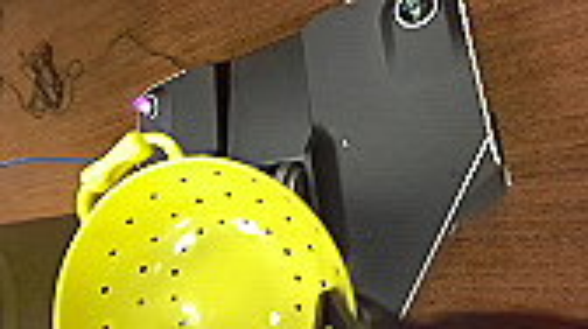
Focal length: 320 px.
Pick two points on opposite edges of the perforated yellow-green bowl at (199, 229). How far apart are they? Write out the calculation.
Actual size ≈ 10.8 cm
Endpoints: (78, 229), (323, 229)
Size in pixels = 323 - 78 = 245 px
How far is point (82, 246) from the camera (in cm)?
14.0
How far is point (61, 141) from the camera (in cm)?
127.8
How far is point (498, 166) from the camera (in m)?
0.386
